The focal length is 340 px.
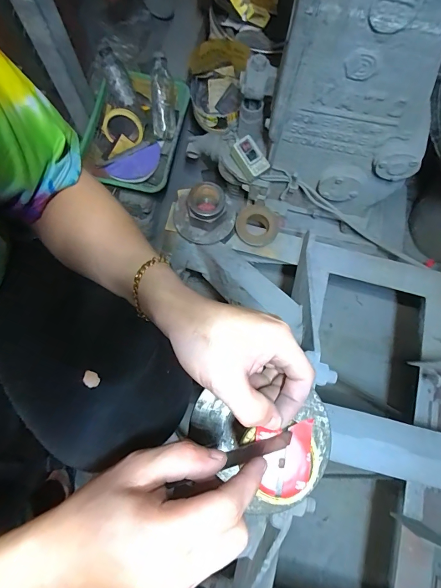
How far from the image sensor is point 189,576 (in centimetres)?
17.8

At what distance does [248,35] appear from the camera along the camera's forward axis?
72.4 cm

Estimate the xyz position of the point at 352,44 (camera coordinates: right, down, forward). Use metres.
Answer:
(0.175, -0.331, 0.457)

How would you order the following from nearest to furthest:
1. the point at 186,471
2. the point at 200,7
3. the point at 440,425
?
the point at 186,471 → the point at 440,425 → the point at 200,7

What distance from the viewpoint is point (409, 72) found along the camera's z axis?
477 millimetres

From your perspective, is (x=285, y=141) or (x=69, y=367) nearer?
(x=69, y=367)

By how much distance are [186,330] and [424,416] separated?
61.5cm

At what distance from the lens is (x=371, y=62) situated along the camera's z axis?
0.473 m

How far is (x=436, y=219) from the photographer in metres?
0.865

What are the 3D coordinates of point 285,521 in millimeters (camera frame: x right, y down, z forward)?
(75, 263, 398)

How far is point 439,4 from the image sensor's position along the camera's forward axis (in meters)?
0.397

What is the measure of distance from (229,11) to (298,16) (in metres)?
0.386

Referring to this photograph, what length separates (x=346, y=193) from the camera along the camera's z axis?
713 mm

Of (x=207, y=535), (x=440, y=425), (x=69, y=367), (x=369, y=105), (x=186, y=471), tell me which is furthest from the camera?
(x=440, y=425)

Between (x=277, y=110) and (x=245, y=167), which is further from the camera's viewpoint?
(x=245, y=167)

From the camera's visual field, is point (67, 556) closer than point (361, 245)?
Yes

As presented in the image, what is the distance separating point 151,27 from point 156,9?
5.7 centimetres

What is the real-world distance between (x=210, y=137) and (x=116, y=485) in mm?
711

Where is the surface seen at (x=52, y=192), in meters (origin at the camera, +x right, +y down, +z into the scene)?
(-0.154, -0.093, 0.314)

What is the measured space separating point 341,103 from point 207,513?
1.921ft

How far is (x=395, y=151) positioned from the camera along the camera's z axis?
0.599 meters

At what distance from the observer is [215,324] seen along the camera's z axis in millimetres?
237

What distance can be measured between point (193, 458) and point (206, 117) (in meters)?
0.756
